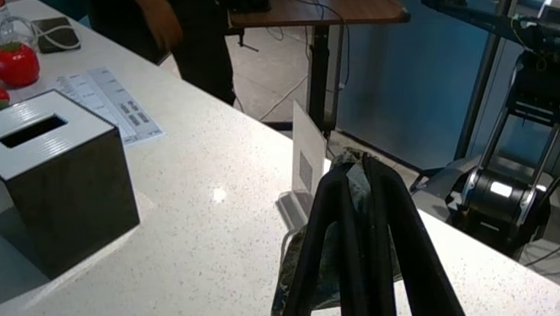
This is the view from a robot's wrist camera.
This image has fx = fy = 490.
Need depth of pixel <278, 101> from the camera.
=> About 230.2 cm.
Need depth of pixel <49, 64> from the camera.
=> About 107.3 cm.
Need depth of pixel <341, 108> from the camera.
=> About 199.4 cm.
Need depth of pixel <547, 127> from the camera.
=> About 123.5 cm.
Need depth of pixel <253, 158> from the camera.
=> About 79.6 cm.
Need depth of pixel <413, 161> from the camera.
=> About 185.3 cm.
